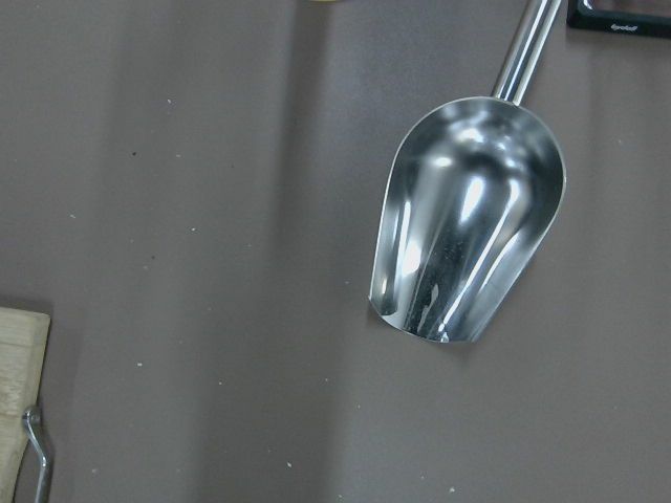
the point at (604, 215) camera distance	30.8 centimeters
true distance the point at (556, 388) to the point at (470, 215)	12.2 centimeters
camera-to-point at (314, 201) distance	32.2 centimeters
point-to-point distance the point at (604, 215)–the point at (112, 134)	33.1 centimeters
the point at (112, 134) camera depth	33.5 centimeters
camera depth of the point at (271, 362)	31.5 centimeters
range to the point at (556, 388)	30.2 centimeters
